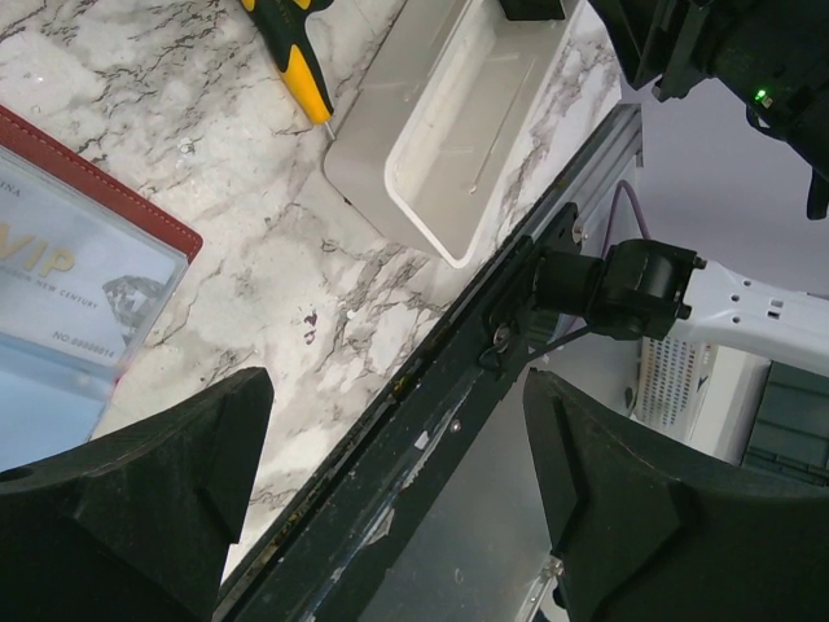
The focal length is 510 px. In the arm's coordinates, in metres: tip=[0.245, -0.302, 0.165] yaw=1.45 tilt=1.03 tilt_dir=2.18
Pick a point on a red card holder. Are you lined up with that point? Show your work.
Red card holder: pixel (21, 136)
Spot straight below the gripper: (170, 309)
Offset right in the picture ≈ -0.044 m
Offset up in the picture ≈ 0.074 m
Picture right, in the arm's axes = (cos(yaw), sin(yaw)) = (cos(1.45), sin(1.45)) = (0.121, 0.993)
Picture up, in the arm's axes = (-sin(yaw), cos(yaw)) = (-0.993, 0.121)
Move = offset right × picture right + offset up × picture up = -0.044 × (0.121, 0.993) + 0.074 × (-0.993, 0.121) = (-0.079, -0.035) m
Target = tip + move = (0.245, -0.302) + (-0.079, -0.035) = (0.166, -0.337) m
Distance to move = √((-0.079)² + (-0.035)²) = 0.086 m
Lined up (within 0.02 m)? 0.086 ≥ 0.02, so no
